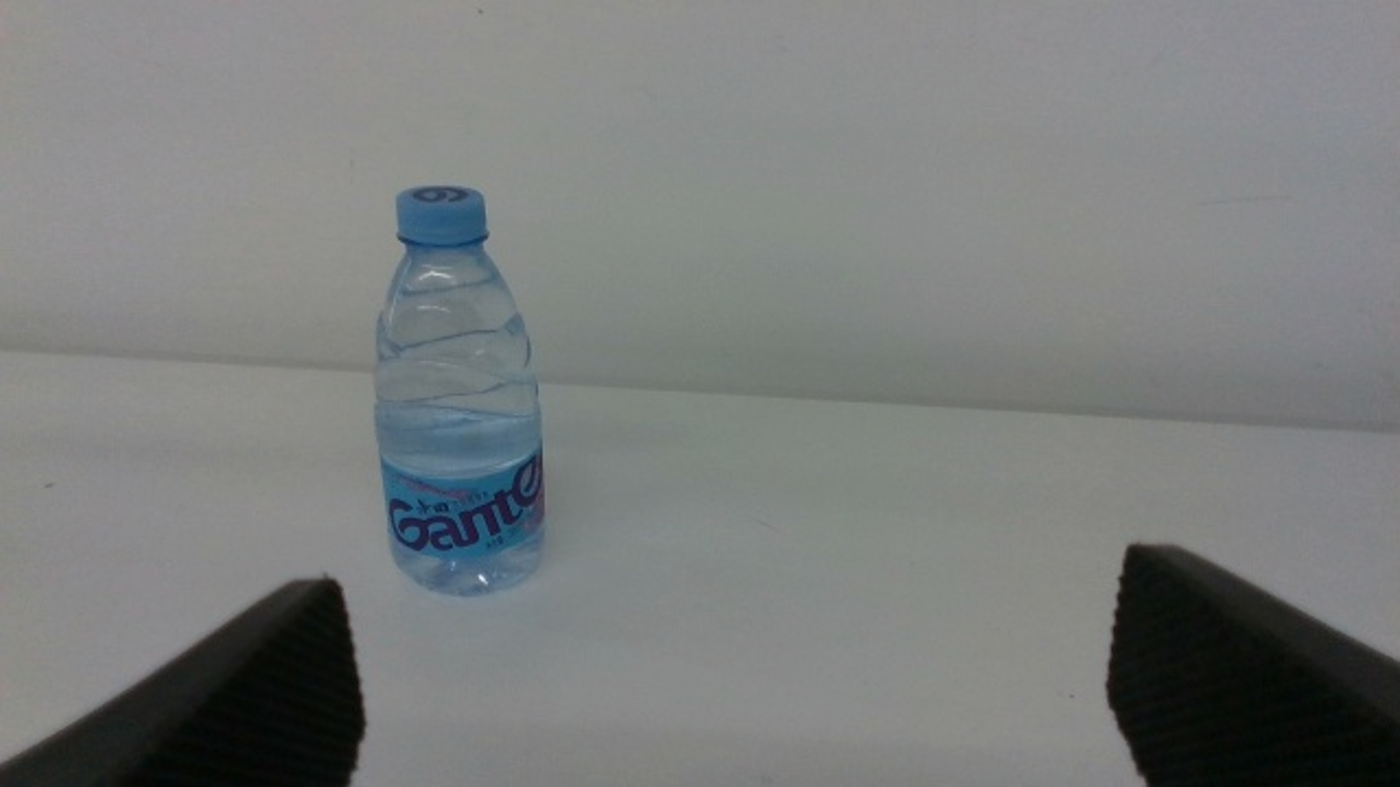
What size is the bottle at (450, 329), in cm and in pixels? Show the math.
True size ≈ 17.1 cm
Edges: (438, 185), (472, 593)
Size in the image = √((472 − 438)² + (593 − 185)²) = 409 px
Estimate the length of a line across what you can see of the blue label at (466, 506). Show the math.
True size ≈ 6.5 cm
Edges: (388, 511), (543, 502)
Size in the image = √((543 − 388)² + (511 − 502)²) = 155 px
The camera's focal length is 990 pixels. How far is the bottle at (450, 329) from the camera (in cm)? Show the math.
Distance = focal length × true size / size in the image = 990 × 17.1 / 409 = 41.4 cm
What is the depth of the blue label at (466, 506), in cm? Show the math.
Distance = focal length × true size / size in the image = 990 × 6.5 / 155 = 41.5 cm
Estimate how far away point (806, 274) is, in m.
0.625
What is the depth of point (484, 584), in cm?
42.6
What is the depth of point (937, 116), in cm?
57.8
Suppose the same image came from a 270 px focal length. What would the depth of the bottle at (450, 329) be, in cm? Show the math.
Distance = focal length × true size / size in the image = 270 × 17.1 / 409 = 11.3 cm
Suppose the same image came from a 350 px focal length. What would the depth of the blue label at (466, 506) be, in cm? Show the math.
Distance = focal length × true size / size in the image = 350 × 6.5 / 155 = 14.7 cm
